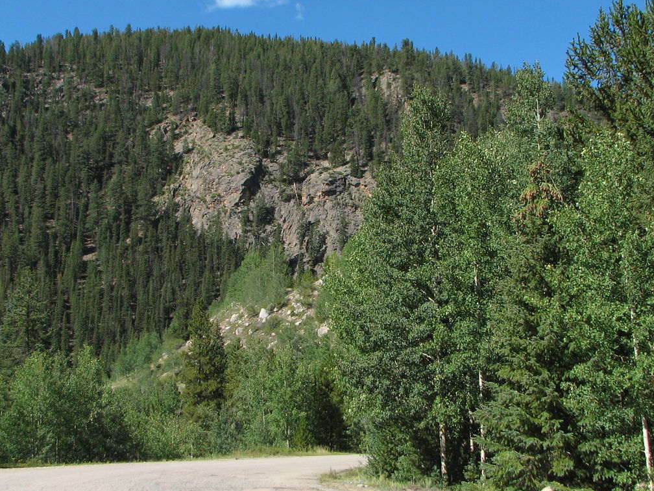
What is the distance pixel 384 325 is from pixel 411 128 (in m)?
7.77

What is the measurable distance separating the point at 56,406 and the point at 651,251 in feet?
99.2

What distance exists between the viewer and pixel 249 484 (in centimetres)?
1734

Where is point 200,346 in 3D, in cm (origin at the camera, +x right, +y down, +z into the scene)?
(-1306, 1045, 6321)

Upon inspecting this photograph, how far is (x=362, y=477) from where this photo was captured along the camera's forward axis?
2028 centimetres

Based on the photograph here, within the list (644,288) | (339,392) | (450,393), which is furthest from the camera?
(339,392)

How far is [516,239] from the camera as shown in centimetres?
1829

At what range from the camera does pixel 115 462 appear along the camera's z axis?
29949 mm

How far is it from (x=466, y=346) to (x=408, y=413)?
2.75m

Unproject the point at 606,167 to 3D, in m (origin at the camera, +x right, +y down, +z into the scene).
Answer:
(7.42, -2.07, 16.76)

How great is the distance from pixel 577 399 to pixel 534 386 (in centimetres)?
118

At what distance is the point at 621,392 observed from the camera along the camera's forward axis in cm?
1545

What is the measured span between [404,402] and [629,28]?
1717cm

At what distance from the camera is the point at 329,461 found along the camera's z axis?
32.0 meters

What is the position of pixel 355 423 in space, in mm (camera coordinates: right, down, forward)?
(1389, 8571, 29596)

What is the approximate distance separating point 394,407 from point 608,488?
20.1ft

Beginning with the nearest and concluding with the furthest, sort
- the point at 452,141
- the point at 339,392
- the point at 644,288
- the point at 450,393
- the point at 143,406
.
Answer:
1. the point at 644,288
2. the point at 450,393
3. the point at 452,141
4. the point at 339,392
5. the point at 143,406

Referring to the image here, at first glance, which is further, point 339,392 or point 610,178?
point 339,392

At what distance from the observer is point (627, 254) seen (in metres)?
15.1

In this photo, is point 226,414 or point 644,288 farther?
point 226,414

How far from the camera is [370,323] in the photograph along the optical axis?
19855 mm

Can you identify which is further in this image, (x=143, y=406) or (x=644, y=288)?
(x=143, y=406)

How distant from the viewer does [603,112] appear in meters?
24.7
